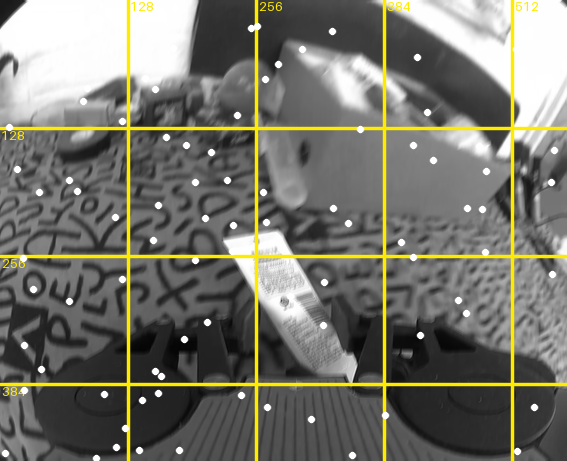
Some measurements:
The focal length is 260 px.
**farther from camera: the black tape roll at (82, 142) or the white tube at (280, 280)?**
The black tape roll

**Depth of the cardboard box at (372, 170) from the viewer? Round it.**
Approximately 24 centimetres

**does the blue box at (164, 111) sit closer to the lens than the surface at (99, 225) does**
No

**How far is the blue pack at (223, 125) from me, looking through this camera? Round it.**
Approximately 29 centimetres

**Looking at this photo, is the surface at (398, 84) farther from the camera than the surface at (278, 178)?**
Yes

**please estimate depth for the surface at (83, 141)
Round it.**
Approximately 22 centimetres

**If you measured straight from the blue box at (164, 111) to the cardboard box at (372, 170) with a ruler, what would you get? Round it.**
Approximately 25 centimetres

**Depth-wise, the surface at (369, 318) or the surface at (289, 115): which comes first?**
The surface at (369, 318)

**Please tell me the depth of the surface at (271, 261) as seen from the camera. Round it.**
Approximately 16 centimetres

